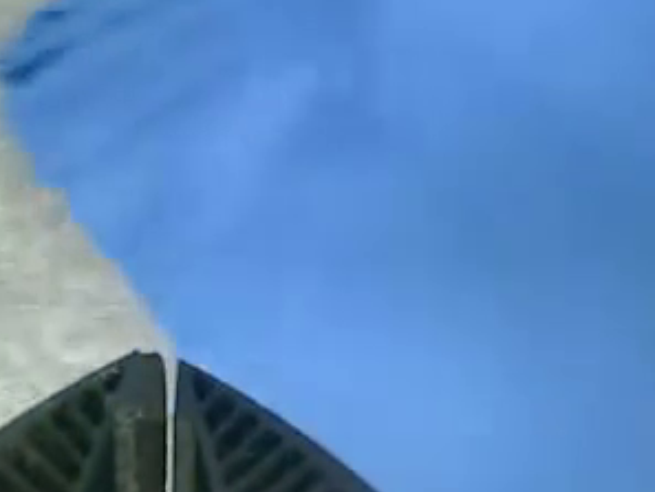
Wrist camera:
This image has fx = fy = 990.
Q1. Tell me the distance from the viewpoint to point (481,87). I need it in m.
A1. 0.208

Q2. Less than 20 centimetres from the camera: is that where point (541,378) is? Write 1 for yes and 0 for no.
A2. 0

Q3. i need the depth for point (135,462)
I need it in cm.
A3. 12.0

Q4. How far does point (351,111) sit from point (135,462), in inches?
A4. 4.2

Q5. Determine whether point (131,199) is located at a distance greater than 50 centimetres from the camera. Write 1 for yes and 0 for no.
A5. 0

